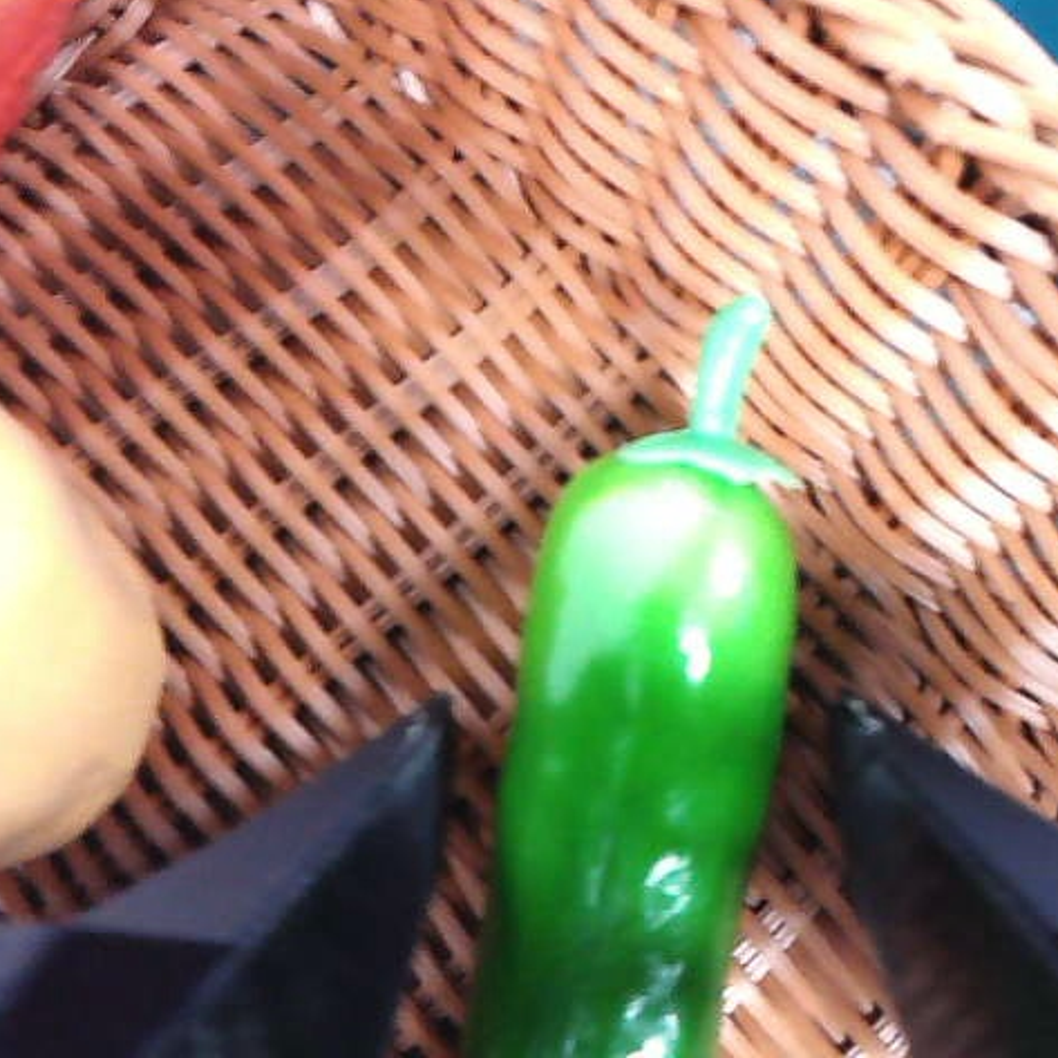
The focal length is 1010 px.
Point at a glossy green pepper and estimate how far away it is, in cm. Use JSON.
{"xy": [649, 725], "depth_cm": 10.8}
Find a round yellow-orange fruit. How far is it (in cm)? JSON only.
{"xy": [1, 634], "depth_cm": 10.7}
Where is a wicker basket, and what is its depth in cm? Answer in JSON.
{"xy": [985, 432], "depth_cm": 12.3}
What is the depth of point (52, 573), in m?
0.111
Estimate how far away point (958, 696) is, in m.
0.141
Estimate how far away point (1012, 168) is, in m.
0.101
